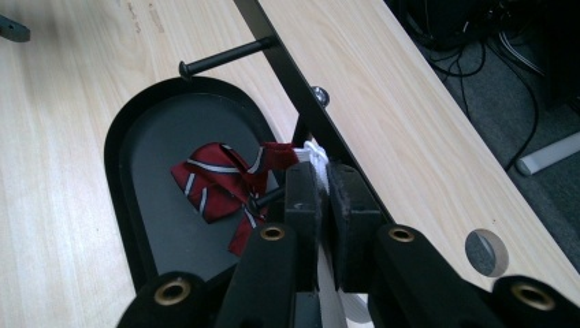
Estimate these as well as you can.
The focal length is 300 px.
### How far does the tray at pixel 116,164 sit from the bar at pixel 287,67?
232 mm

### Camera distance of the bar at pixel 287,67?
129 mm

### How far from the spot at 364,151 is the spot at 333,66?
120 mm

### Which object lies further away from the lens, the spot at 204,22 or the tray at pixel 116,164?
The spot at 204,22

